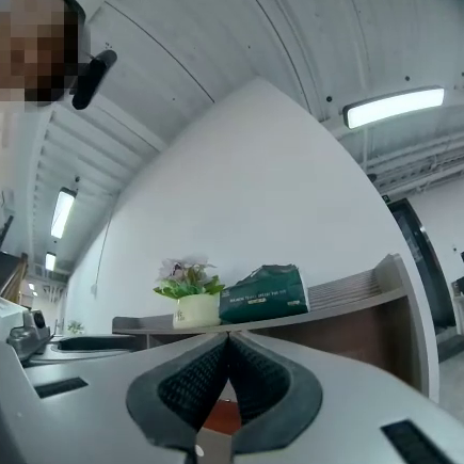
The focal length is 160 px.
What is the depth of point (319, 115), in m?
1.166
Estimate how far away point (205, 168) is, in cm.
72.9
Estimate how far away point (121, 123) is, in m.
1.049
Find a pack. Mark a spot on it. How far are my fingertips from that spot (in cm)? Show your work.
Where the fingertips would meet: pixel (221, 331), depth ≈ 10.7 cm
Pack: pixel (264, 293), depth ≈ 27.1 cm
Forward = object depth - fingertip depth = 27.1 - 10.7 = 16.4 cm
Right of the fingertips ≈ 6.3 cm
Down from the fingertips ≈ 1.3 cm
Distance = √(forward² + right² + down²) = √(16.4² + 6.3² + 1.3²) = 17.6 cm
